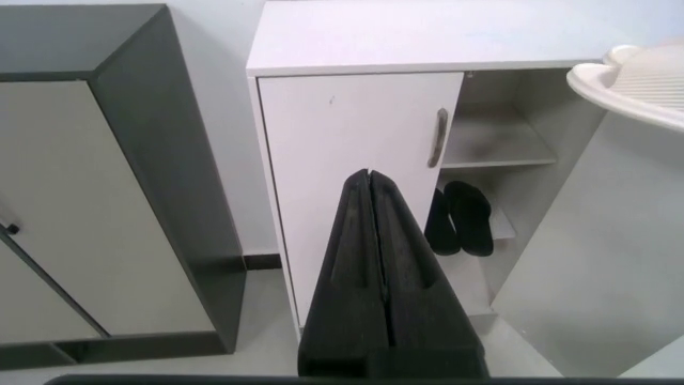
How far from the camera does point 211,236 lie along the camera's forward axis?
725 mm

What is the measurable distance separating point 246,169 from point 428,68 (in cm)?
50.7

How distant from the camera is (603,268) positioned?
1.775 ft

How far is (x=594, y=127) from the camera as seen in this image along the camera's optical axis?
1.590 ft

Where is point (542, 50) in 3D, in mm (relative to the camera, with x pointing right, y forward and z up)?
(240, 411, 175)

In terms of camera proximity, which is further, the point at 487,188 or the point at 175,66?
the point at 487,188

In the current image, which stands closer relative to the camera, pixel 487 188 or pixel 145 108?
pixel 145 108

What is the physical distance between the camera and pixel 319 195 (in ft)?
1.659

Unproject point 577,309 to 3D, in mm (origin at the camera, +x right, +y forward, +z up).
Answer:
(415, 605, -194)

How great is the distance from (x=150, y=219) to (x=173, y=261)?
102mm

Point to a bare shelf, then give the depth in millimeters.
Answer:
[497, 144], 599 millimeters

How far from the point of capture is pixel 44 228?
51.5cm

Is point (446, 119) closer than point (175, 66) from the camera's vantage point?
Yes

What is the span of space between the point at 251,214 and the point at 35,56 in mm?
539

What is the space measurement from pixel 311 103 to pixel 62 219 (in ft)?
1.341

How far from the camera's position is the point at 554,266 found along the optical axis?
0.615 metres

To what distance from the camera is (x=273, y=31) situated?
0.445 metres

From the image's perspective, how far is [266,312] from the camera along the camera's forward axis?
3.029 feet
